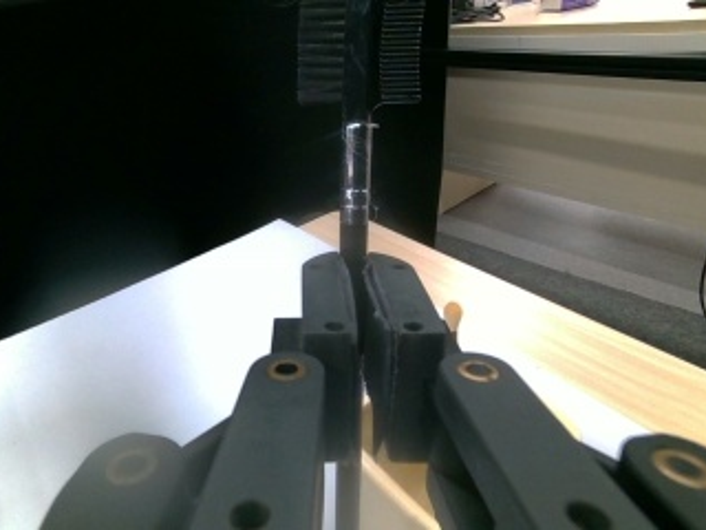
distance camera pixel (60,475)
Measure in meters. 0.335 m
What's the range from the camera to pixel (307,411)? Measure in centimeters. 6.1 cm
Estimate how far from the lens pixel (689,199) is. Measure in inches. 49.2 in
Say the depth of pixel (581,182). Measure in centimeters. 143.2 cm
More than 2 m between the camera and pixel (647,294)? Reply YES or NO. NO
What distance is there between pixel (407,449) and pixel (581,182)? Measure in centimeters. 152.1 cm
